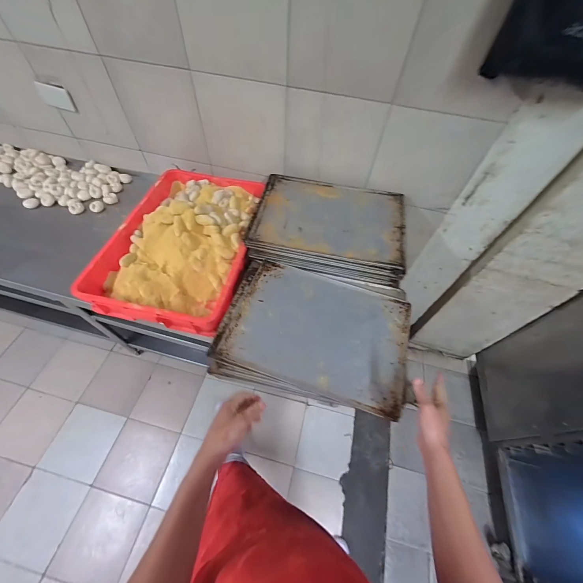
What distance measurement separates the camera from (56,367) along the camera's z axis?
1.518m

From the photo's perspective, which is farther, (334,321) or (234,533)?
(334,321)

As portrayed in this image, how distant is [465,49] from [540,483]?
1685 millimetres

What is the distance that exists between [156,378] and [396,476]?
1.350 m

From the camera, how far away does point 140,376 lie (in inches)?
59.07

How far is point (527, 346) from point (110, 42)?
1821mm

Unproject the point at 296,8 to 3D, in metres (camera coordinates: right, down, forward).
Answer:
(0.011, -0.675, 0.633)

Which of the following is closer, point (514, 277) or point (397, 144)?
point (397, 144)

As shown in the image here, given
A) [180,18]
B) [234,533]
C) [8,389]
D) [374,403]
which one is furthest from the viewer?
[8,389]

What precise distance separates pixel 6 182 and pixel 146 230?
0.738 meters

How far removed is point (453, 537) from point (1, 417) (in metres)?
2.020

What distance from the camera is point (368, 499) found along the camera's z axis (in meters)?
1.227

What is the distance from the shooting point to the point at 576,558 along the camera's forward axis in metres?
1.069

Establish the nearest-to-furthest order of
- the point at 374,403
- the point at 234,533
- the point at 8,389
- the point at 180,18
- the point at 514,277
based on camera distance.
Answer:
the point at 234,533
the point at 374,403
the point at 180,18
the point at 514,277
the point at 8,389

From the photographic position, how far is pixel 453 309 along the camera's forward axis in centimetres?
130.1

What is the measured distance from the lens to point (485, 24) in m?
0.567

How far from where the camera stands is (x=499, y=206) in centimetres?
85.7

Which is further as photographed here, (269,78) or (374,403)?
(269,78)

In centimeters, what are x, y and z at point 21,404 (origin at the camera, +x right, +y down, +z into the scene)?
(-143.3, 60.0, 140.7)

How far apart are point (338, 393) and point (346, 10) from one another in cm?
90.3

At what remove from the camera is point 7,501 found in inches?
46.69

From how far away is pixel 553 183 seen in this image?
2.578 feet

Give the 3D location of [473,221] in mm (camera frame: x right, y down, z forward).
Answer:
(633, -242, 923)
